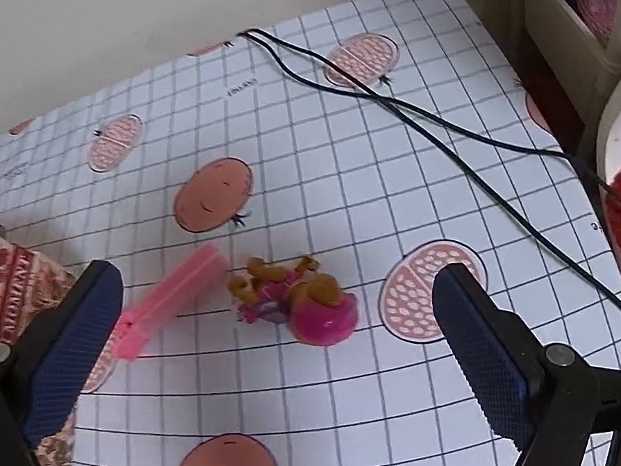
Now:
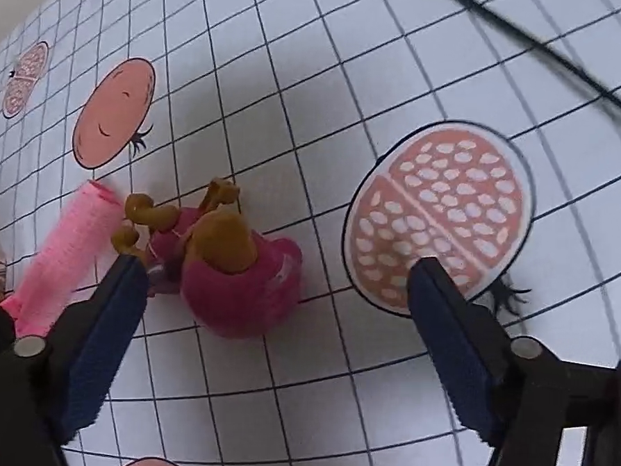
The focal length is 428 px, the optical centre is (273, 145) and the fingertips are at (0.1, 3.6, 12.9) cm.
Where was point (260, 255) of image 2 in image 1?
[344, 299]
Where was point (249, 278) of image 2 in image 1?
[337, 312]
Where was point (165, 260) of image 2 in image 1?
[278, 299]
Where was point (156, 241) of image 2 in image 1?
[270, 288]
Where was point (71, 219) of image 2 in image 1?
[189, 265]
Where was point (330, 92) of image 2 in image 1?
[379, 213]
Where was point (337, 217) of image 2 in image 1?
[377, 286]
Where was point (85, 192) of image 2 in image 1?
[205, 249]
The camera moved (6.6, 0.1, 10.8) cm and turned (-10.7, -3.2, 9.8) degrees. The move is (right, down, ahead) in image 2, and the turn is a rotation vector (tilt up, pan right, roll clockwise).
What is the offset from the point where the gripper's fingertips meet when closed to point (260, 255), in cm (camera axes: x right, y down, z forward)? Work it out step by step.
Same point in image 1: (344, 299)
Lens distortion: small
Corrected for the turn = (344, 299) rotated by (10.7, 3.2, -9.8) degrees = (383, 200)
Parallax in x = 383 - 260 = 123 px
Pixels from centre = 383 - 273 = 110 px
Depth = (focal length × move right - pixels from centre × move ahead) / parallax = (428 × 6.6 - 110 × 10.8) / 123 = (2824.8 - 1188) / 123 = 1636.8 / 123 = 13.3 cm
Right of the camera = (x - centre x) × depth / focal length = (260 - 273) × 13.3 / 428 = -0.4 cm
Down from the camera = (y - centre y) × depth / focal length = (255 - 145) × 13.3 / 428 = 3.4 cm
From the fingertips = (right, down, depth) - fingertips = (-0.4, 3.4, 13.3) - (0.1, 3.6, 12.9) = (-0.5, -0.2, 0.4) cm
Is that point where the fingertips would close? yes
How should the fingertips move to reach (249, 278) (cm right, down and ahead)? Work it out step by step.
Same point in image 1: (337, 312)
Lens distortion: small
Corrected for the turn = (337, 312) rotated by (10.7, 3.2, -9.8) degrees = (378, 212)
Parallax in x = 378 - 249 = 129 px
Pixels from centre = 378 - 273 = 105 px
Depth = (focal length × move right - pixels from centre × move ahead) / parallax = (428 × 6.6 - 105 × 10.8) / 129 = (2824.8 - 1134) / 129 = 1690.8 / 129 = 13.1 cm
Right of the camera = (x - centre x) × depth / focal length = (249 - 273) × 13.1 / 428 = -0.7 cm
Down from the camera = (y - centre y) × depth / focal length = (278 - 145) × 13.1 / 428 = 4.1 cm
From the fingertips = (right, down, depth) - fingertips = (-0.7, 4.1, 13.1) - (0.1, 3.6, 12.9) = (-0.8, 0.5, 0.2) cm
Is that point where the fingertips would close? yes
